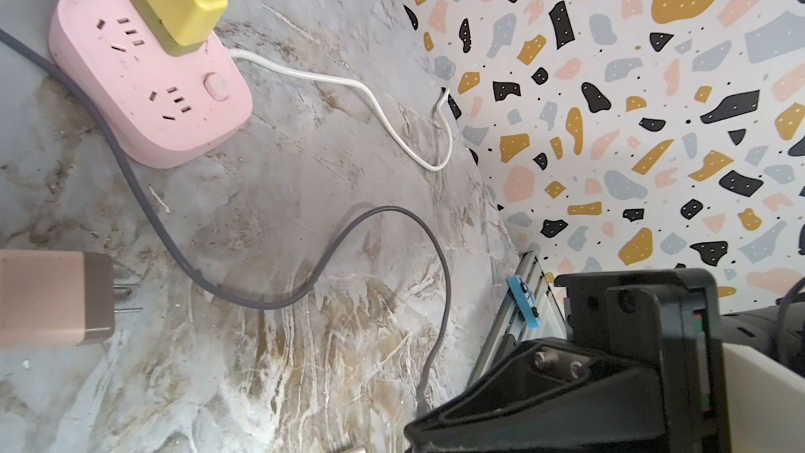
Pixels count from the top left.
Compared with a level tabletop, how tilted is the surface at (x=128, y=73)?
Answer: 3 deg
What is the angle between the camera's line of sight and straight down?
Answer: 56 deg
